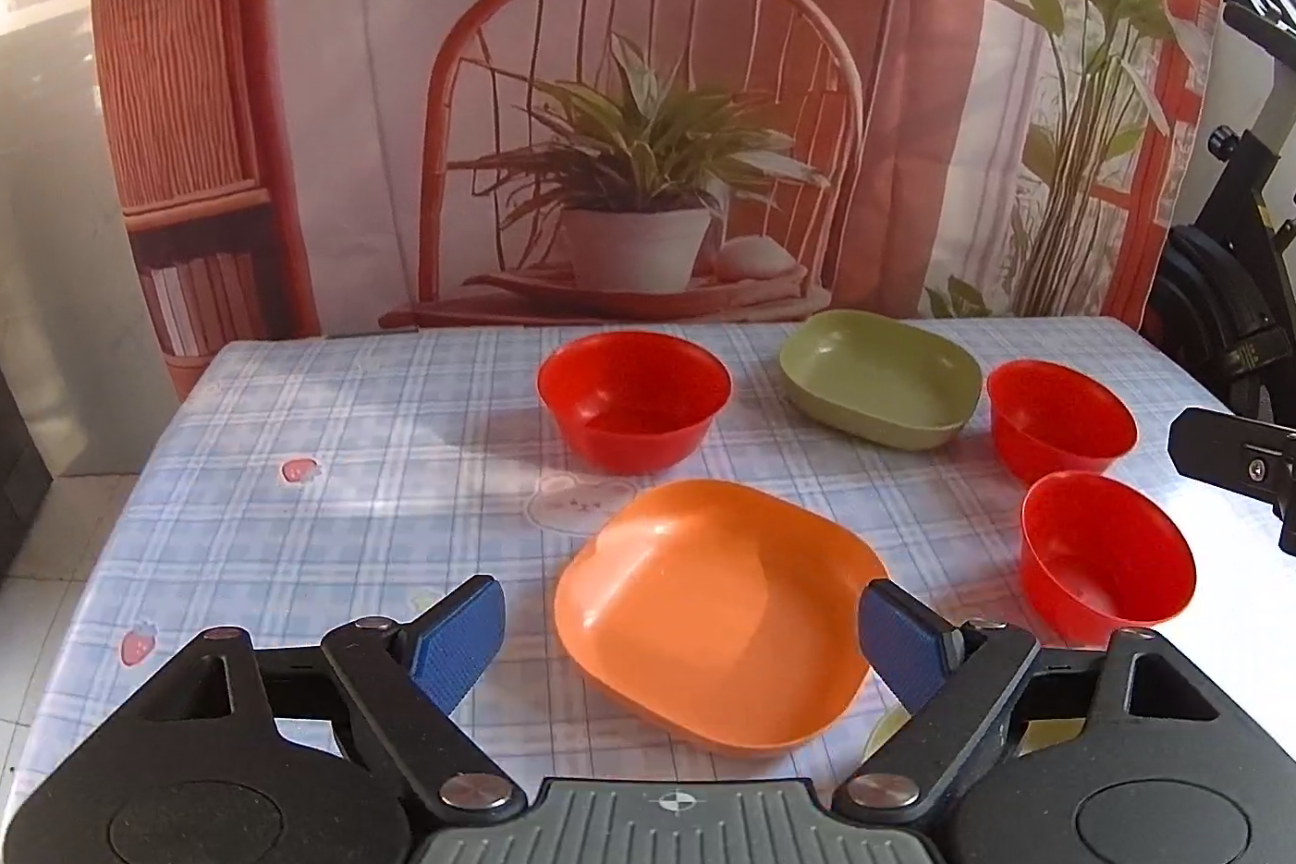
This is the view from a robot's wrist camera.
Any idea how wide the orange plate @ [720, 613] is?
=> 150mm
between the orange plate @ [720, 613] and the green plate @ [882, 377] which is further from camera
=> The green plate
